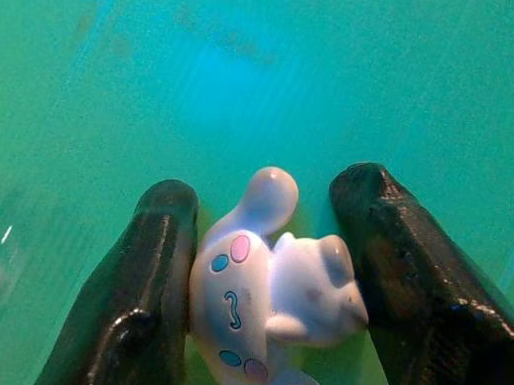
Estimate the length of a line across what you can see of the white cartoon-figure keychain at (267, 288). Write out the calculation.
Actual size: about 3.7 cm
Edges: (196, 259), (364, 329)
Size in the image = sqrt((364 - 196)^2 + (329 - 259)^2) = 182 px
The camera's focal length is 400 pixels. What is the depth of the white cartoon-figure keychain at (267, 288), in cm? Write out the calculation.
Depth = focal length * actual size / size in the image = 400 * 3.7 / 182 = 8.1 cm
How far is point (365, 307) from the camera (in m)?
0.079
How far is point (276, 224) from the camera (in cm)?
9.5
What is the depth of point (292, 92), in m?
0.111
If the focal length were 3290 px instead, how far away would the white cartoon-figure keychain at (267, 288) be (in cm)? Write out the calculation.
Depth = focal length * actual size / size in the image = 3290 * 3.7 / 182 = 66.9 cm
